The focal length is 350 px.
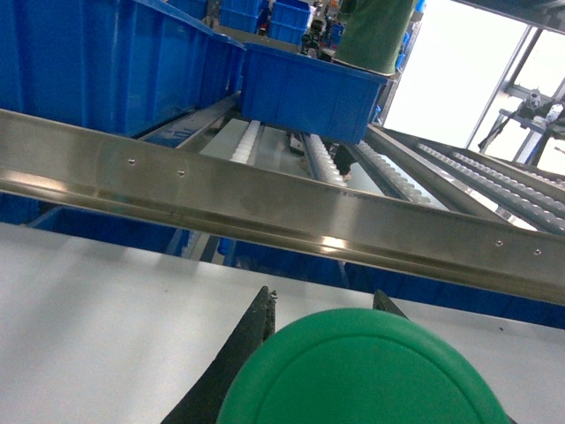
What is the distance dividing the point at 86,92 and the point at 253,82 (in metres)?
0.522

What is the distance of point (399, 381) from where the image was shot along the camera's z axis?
0.069m

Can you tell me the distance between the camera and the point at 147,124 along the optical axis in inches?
19.94

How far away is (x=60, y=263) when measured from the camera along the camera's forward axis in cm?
45.0

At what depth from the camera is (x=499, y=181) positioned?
1060mm

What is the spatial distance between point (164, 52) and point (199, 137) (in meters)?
0.126

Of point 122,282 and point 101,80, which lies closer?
point 101,80

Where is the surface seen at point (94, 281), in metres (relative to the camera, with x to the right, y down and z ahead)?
(-0.243, 0.077, 0.440)

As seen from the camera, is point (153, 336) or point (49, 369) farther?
point (153, 336)

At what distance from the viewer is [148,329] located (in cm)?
40.3

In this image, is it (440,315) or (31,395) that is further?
(440,315)

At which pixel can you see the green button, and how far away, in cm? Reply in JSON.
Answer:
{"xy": [366, 372], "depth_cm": 7.4}

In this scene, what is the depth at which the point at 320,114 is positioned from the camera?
2.912 ft

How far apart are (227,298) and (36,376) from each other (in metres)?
0.213

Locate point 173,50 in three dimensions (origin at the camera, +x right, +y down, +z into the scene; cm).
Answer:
(-17.6, -25.9, 53.9)

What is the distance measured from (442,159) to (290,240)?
2.857 feet

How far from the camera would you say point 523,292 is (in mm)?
491

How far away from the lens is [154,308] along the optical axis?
16.85 inches
